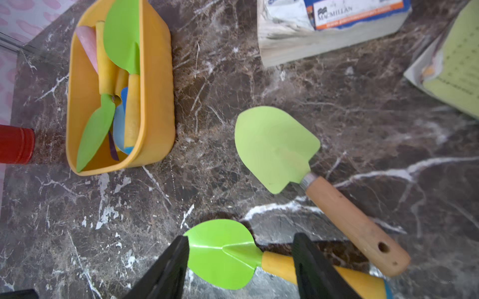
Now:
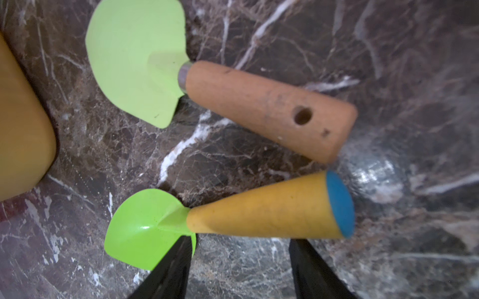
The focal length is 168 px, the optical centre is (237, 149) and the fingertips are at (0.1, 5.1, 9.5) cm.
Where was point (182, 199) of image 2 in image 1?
[255, 239]
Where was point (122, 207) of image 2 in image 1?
[207, 223]
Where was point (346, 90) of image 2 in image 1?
[397, 233]
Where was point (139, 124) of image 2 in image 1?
[248, 177]
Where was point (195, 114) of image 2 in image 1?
[293, 193]
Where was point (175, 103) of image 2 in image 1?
[286, 183]
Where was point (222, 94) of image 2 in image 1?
[336, 208]
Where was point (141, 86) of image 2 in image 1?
[268, 162]
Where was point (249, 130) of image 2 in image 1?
[335, 228]
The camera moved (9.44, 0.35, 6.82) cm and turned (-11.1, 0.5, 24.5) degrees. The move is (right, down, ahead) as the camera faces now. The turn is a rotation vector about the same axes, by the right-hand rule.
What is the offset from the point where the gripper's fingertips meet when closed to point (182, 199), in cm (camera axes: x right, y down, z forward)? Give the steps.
Match in image 1: (255, 239)
Lens distortion: small
Without the rotation = (255, 239) rotated by (11.1, -0.5, -24.5) degrees = (279, 188)
Parallax in x = 279 - 182 = 97 px
Pixels from centre = 279 - 237 = 42 px
Depth = (focal length * move right - pixels from centre * move ahead) / parallax = (168 * 9.44 - 42 * 6.82) / 97 = (1585.92 - 286.44) / 97 = 1299.48 / 97 = 13.4 cm
Right of the camera: about -4.4 cm
Down from the camera: about 3.7 cm
From the fingertips = (right, down, depth) - fingertips = (-4.4, 3.7, 13.4) - (0.1, 5.1, 9.5) = (-4.5, -1.4, 3.9) cm
Between the fingers? no
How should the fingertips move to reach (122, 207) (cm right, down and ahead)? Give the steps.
Match in image 1: (207, 223)
Lens distortion: small
Without the rotation = (207, 223) rotated by (11.1, -0.5, -24.5) degrees = (232, 193)
Parallax in x = 232 - 122 = 110 px
Pixels from centre = 232 - 237 = -5 px
Depth = (focal length * move right - pixels from centre * move ahead) / parallax = (168 * 9.44 - (-5) * 6.82) / 110 = (1585.92 - (-34.1)) / 110 = 1620.02 / 110 = 14.7 cm
Right of the camera: about -10.1 cm
Down from the camera: about 4.7 cm
From the fingertips = (right, down, depth) - fingertips = (-10.1, 4.7, 14.7) - (0.1, 5.1, 9.5) = (-10.2, -0.4, 5.2) cm
Between the fingers? no
